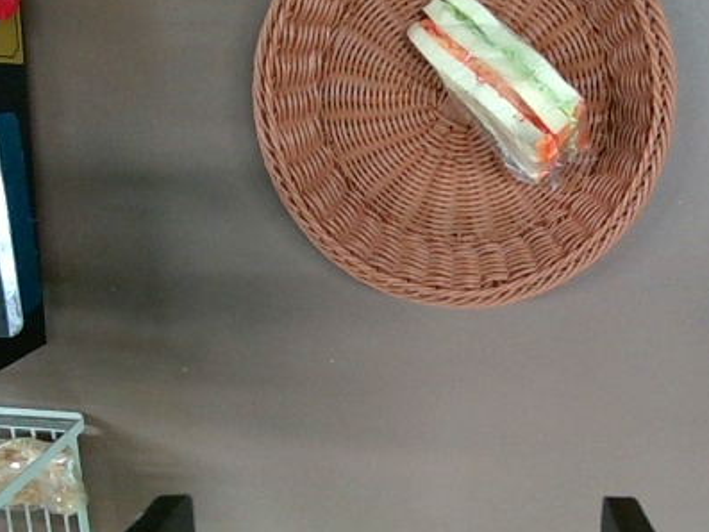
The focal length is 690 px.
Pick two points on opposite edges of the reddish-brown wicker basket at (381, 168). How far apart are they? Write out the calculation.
Physical span ~ 28.9 cm
Edge pixels: (254, 90), (674, 90)
Apparent span = 674 - 254 = 420 px
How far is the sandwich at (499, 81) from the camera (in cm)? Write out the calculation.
Physical span ~ 5.3 cm
Edge pixels: (468, 106), (536, 53)
Apparent span = sqrt((536 - 468)**2 + (106 - 53)**2) = 86 px
Distance from the camera = focal length * physical span / apparent span = 690 * 5.3 / 86 = 42.5 cm
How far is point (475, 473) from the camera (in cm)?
63.9
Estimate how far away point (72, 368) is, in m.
0.63
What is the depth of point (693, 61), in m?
0.51
